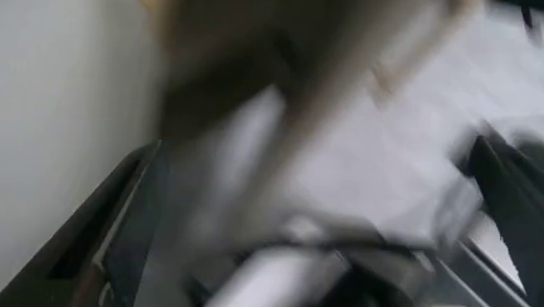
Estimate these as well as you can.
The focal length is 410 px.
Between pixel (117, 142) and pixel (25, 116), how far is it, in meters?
0.145 m

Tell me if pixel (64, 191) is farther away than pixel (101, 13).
Yep

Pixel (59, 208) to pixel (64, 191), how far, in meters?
0.031 m

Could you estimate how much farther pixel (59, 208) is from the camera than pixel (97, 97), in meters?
0.102 m

